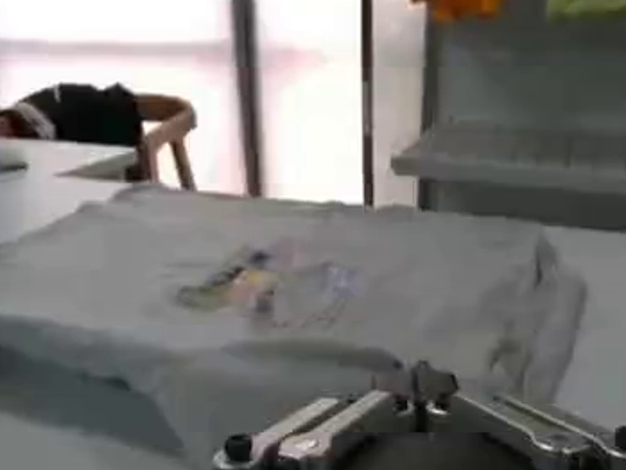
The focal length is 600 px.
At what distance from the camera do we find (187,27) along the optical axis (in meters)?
2.120

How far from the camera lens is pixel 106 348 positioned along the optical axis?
1.327 ft

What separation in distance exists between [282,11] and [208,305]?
1617 mm

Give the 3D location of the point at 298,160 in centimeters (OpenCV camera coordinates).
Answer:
(-4.0, -25.2, 207.0)

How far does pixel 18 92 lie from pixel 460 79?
1.856 meters

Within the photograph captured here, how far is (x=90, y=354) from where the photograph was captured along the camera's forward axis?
1.334 ft

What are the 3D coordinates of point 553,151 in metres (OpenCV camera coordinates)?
(0.523, -0.182, 1.240)

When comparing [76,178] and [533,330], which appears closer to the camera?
[533,330]

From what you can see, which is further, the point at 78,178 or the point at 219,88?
the point at 219,88

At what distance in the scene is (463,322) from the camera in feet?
1.503

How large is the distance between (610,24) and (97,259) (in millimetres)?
1260

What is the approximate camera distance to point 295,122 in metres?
2.032

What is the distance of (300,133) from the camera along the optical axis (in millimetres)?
2037

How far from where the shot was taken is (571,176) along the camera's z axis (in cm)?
109.5

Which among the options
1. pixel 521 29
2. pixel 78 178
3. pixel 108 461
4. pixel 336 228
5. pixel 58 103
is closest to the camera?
pixel 108 461

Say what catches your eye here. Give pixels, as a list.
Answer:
- cloth [269,388]

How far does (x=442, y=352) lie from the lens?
1.362 ft

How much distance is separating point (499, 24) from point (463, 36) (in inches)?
3.68
